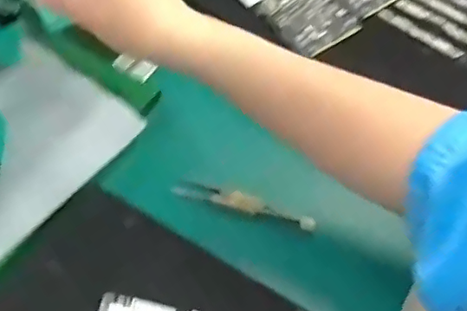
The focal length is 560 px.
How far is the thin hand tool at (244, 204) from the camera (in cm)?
47.1
